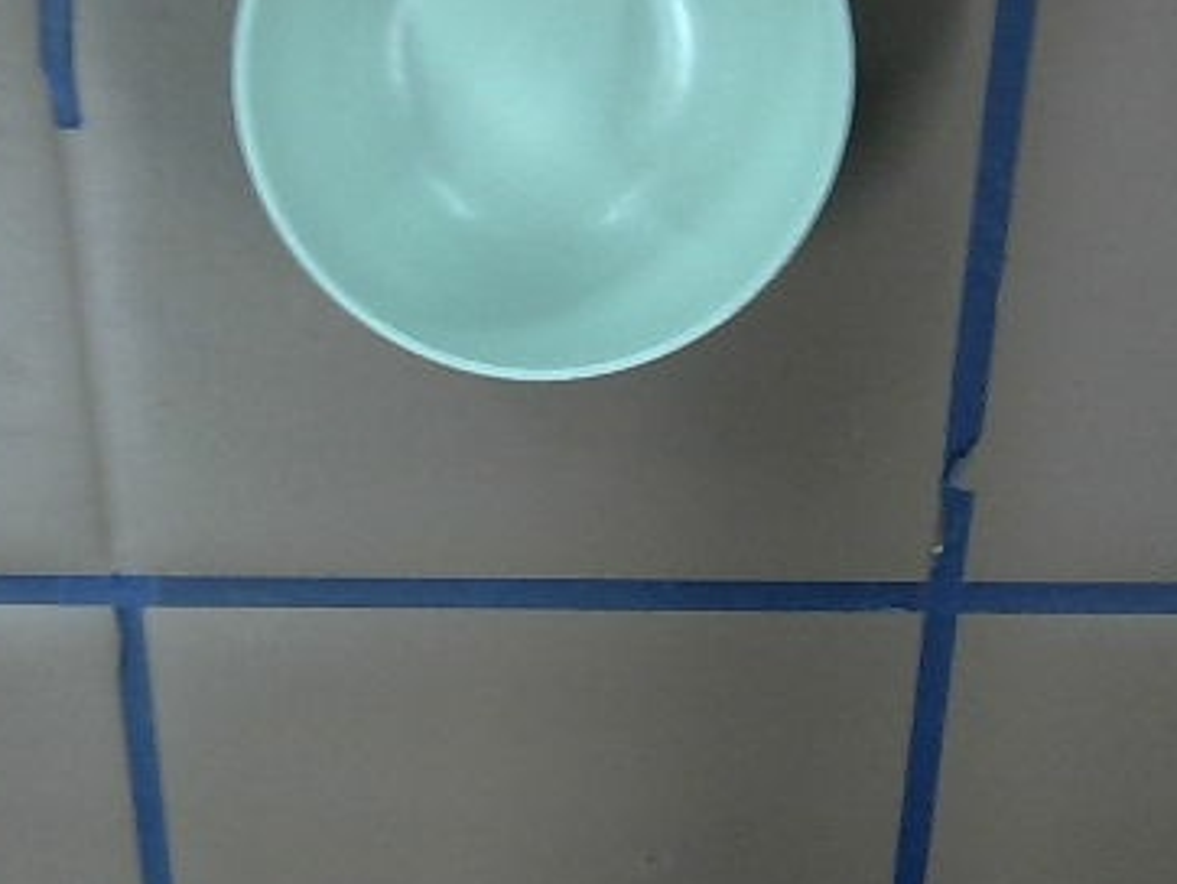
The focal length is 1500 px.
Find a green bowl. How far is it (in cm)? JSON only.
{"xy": [544, 47], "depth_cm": 37.4}
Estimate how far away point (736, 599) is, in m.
0.434
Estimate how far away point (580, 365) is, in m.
0.354
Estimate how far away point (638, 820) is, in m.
0.465
